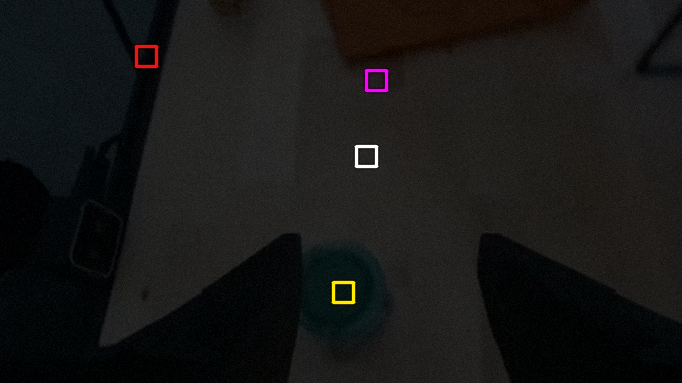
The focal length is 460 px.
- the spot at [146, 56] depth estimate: 40 cm
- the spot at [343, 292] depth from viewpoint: 21 cm
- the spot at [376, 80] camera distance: 38 cm
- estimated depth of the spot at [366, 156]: 35 cm
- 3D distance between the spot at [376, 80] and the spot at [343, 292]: 22 cm
